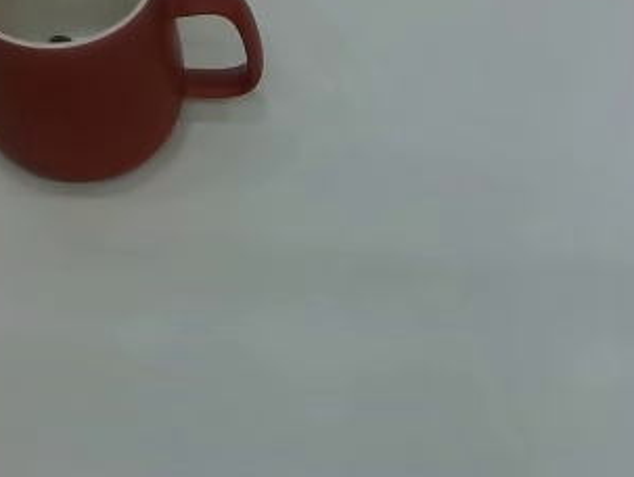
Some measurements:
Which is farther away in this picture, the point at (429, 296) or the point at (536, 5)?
The point at (536, 5)
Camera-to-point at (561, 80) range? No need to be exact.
62 centimetres
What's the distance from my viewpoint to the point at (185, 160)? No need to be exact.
58 centimetres
